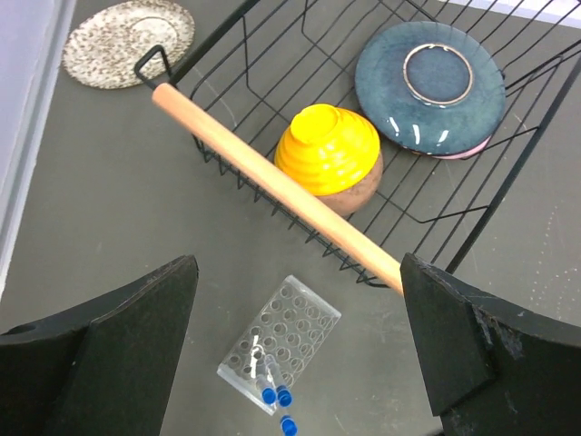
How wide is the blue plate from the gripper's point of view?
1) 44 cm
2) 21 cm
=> 2) 21 cm
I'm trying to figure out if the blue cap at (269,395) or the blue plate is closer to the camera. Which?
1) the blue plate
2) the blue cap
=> 2) the blue cap
